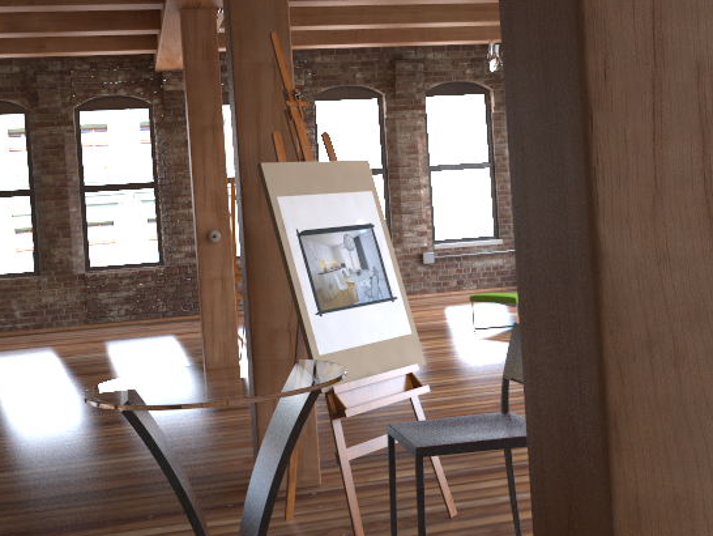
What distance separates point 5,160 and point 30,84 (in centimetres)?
98

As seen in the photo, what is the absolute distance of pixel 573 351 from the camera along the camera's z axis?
1405 mm

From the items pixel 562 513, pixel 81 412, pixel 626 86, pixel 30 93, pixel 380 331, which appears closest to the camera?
pixel 626 86

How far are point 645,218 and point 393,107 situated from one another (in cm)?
1394

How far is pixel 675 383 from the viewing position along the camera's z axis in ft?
4.41

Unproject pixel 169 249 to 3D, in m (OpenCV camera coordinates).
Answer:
(-2.33, -0.25, 14.75)

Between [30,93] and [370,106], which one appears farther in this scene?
[370,106]

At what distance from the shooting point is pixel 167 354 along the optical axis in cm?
1137

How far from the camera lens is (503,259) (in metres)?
15.5

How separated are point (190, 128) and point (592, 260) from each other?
8.83 metres

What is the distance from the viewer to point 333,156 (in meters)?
5.10

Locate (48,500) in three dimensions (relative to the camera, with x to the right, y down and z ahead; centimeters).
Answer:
(-151, 114, 598)

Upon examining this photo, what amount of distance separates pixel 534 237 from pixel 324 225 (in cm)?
339

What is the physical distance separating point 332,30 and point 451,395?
6.27 m

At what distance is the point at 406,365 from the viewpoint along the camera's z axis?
503 centimetres

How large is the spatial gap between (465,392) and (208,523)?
3082 millimetres

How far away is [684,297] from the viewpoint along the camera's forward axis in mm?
1342

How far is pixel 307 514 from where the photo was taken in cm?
528

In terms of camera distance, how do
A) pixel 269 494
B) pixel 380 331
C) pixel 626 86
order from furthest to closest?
pixel 380 331, pixel 269 494, pixel 626 86

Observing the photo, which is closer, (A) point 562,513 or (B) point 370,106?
(A) point 562,513

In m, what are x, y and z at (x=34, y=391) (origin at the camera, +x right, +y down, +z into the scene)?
(-2.58, 0.99, 9.68)

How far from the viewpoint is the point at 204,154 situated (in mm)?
9949

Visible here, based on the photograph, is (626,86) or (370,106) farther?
(370,106)
